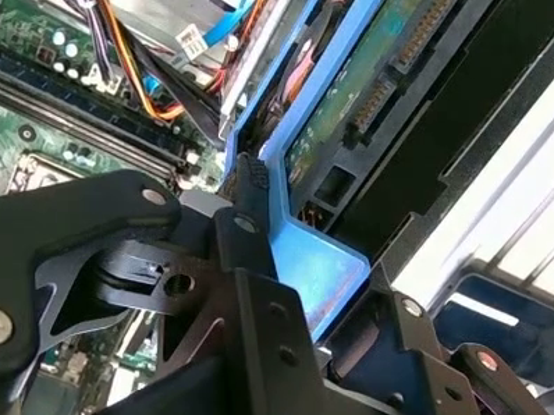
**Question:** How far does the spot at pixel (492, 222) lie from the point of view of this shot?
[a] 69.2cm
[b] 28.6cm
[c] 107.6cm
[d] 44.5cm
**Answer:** [d]

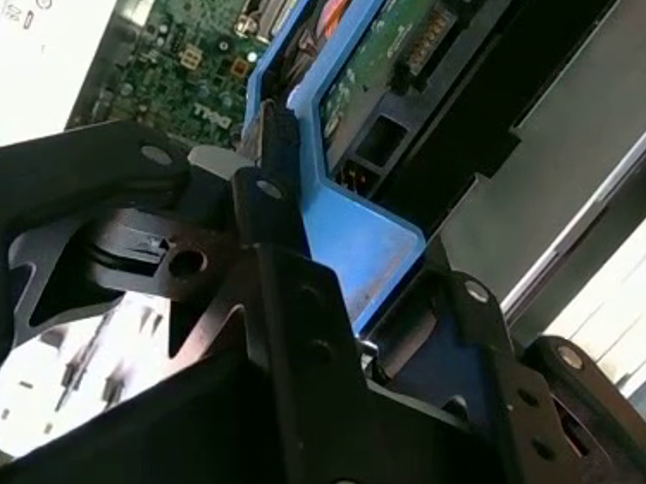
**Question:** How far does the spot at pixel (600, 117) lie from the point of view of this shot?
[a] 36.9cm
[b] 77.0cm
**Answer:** [a]

